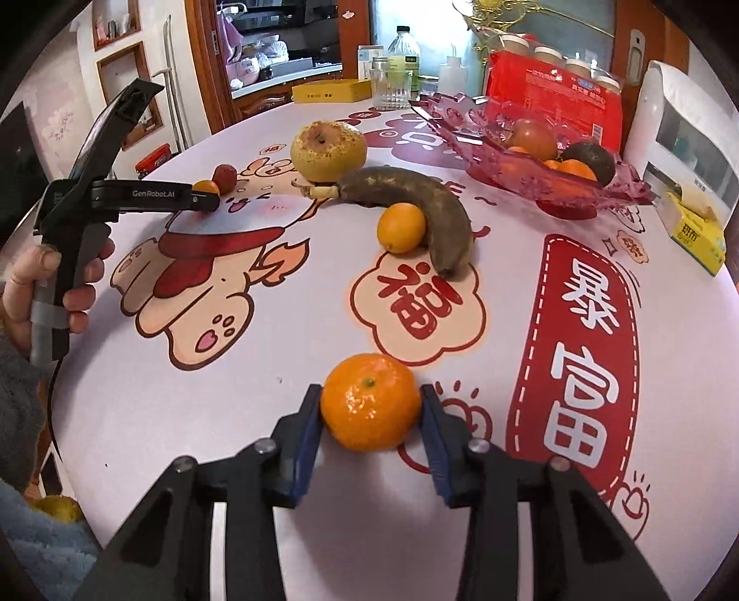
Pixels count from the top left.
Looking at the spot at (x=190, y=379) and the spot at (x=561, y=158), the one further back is the spot at (x=561, y=158).
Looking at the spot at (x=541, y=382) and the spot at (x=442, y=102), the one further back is the spot at (x=442, y=102).
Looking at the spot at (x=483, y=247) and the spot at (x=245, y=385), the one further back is the spot at (x=483, y=247).
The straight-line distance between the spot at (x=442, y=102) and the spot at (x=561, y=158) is 155 mm.
